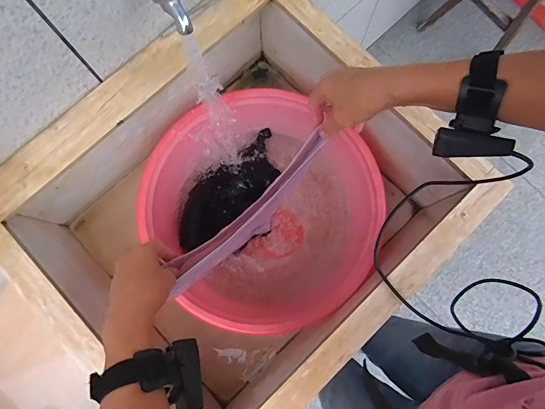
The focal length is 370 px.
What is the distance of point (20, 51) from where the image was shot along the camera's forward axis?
1.417 ft

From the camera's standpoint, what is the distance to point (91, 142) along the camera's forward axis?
543mm

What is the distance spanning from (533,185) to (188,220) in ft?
4.357

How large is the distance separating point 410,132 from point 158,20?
16.09 inches

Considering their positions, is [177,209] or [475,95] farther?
[177,209]

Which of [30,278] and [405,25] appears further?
[405,25]

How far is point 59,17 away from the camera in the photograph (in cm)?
43.6

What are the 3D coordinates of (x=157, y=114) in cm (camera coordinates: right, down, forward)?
(-20.0, -15.6, 65.4)

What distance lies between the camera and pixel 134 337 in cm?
35.0

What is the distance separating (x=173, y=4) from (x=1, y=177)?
341 millimetres

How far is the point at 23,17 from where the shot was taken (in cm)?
40.6

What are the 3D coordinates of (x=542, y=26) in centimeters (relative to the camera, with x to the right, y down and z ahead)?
(104.6, -68.9, 145.0)

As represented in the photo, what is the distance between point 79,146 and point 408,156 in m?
0.515

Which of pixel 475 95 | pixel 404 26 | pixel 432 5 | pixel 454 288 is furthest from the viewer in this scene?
pixel 432 5

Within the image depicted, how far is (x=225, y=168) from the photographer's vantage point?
0.708 m

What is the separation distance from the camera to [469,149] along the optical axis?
0.381 m

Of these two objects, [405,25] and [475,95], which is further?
[405,25]

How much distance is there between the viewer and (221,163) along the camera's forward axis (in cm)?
71.6

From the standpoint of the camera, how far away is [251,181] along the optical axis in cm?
70.8

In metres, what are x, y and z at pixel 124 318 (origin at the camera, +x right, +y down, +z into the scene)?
(-0.142, 0.109, 0.361)

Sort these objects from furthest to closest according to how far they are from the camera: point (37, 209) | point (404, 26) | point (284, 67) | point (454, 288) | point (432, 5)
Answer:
point (432, 5)
point (404, 26)
point (454, 288)
point (284, 67)
point (37, 209)

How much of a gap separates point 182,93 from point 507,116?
0.496 meters

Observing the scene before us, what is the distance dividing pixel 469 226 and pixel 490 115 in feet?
0.710
